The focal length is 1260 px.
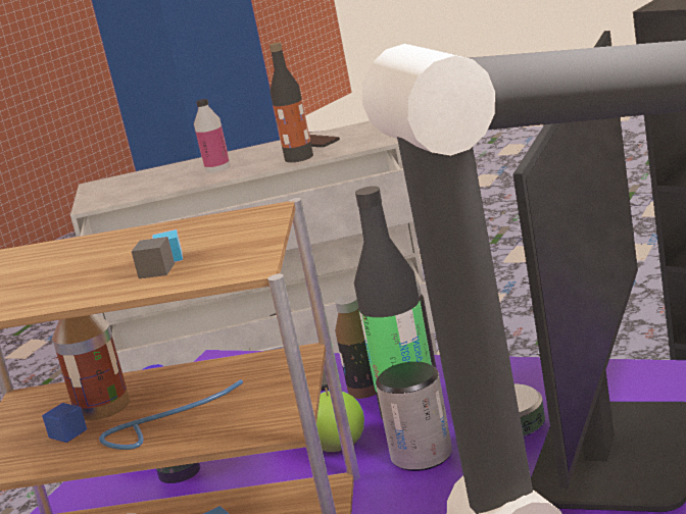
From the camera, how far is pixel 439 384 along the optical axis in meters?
1.45

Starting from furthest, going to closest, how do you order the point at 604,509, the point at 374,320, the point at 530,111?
the point at 374,320 > the point at 604,509 > the point at 530,111

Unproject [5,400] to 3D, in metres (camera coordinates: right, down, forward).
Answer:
(-0.386, 0.164, 1.436)

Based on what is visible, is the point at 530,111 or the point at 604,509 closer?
the point at 530,111

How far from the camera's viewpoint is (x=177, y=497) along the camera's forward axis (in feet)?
4.93

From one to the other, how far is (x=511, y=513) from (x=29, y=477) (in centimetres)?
50.7

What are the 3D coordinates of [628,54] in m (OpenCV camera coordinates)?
(0.216, -0.153, 0.954)

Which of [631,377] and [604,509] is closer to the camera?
[604,509]

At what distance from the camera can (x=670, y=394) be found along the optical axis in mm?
1526

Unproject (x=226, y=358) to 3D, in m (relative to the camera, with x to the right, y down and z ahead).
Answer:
(-0.133, 0.116, 1.429)

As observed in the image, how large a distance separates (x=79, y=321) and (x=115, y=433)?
12.4 cm

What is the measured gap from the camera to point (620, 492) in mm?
1334

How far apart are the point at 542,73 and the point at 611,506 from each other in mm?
572

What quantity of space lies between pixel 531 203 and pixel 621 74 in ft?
0.55

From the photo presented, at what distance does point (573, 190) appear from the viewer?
124.2 cm

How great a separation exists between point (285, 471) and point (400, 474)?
14.9cm

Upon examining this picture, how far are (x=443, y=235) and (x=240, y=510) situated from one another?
0.62 m

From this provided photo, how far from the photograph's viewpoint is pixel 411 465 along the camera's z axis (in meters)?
1.46

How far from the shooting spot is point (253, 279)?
3.802 feet

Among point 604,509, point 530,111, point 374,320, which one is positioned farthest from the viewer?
point 374,320

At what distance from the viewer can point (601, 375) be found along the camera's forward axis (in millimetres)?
1337

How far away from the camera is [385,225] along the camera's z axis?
1.52 meters
